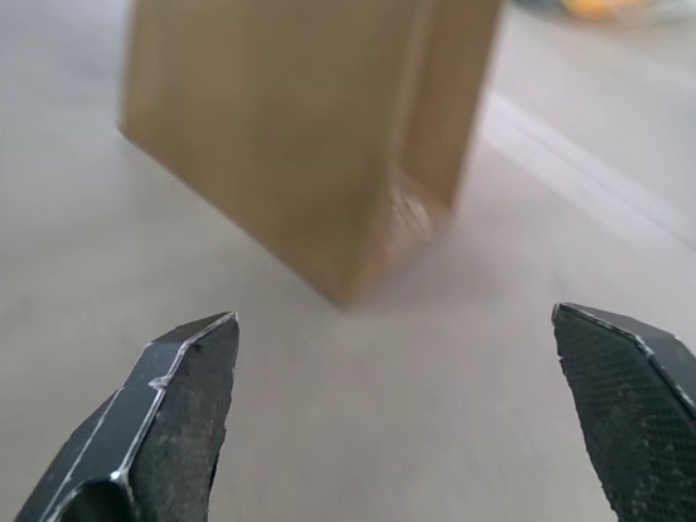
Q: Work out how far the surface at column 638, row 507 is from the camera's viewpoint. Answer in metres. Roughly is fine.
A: Approx. 0.07 m.
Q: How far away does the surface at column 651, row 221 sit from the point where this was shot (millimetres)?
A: Approx. 282 mm.
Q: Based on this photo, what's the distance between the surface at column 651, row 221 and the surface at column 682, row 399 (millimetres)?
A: Approx. 257 mm.
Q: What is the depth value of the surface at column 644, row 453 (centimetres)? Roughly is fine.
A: Approx. 7 cm.
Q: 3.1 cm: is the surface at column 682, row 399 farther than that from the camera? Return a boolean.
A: True
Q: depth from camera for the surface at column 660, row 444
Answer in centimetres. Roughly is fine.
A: Approx. 7 cm.
